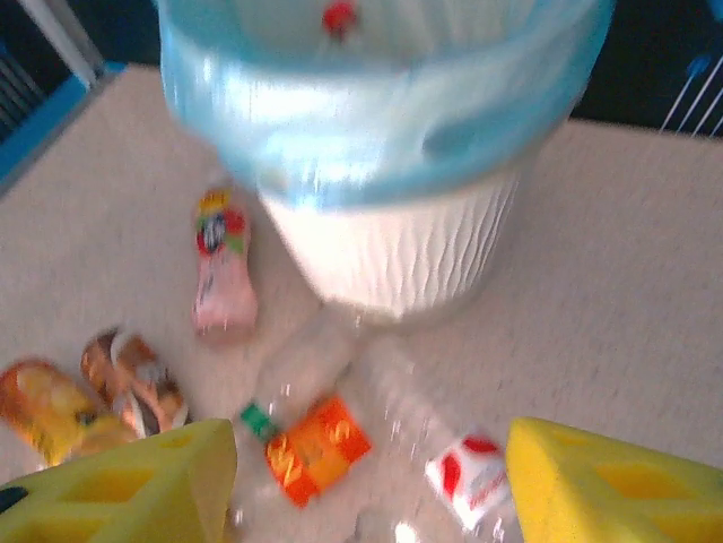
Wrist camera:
Prompt: Estimate how far from the lens the pink bottle at pixel column 220, row 266 is. Report lengths in mm. Digits only.
Response: 448

Prompt: Estimate how far from the lens the red-and-white-labelled bottle at pixel column 468, row 476 is. Report lengths in mm. Digits only.
Response: 320

Prompt: Estimate how far from the lens the point at column 407, row 39 is. Report lengths in mm. Digits only.
Response: 379

Prompt: Estimate how far from the lens the orange-labelled bottle at pixel column 316, row 447 is. Report lengths in mm. Digits only.
Response: 344

Prompt: Estimate how far from the lens the bin at pixel column 384, row 170 is. Report lengths in mm. Digits only.
Response: 231

Prompt: Estimate how far from the lens the point at column 133, row 424 is. Report lengths in mm. Digits only.
Response: 386

